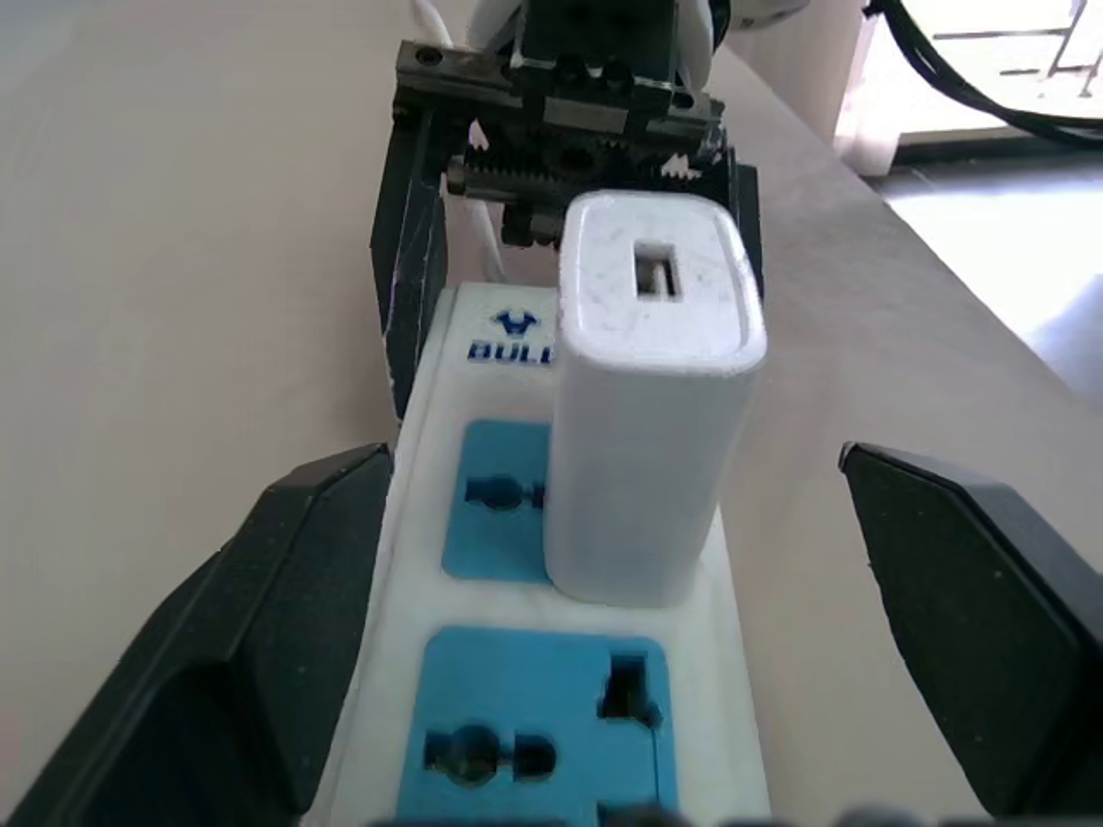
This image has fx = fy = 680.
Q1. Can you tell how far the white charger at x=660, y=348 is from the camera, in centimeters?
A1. 8.0

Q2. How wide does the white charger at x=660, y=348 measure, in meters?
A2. 0.023

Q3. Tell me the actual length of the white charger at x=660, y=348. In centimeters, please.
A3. 6.3

